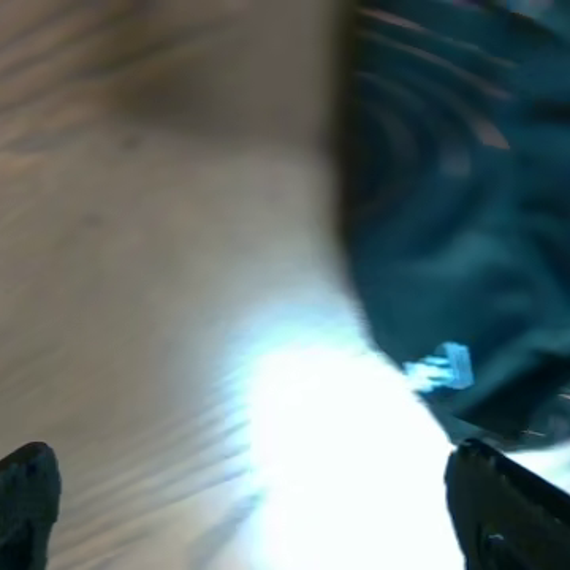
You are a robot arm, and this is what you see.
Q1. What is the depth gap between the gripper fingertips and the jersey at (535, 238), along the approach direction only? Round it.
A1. About 14 centimeters, forward only.

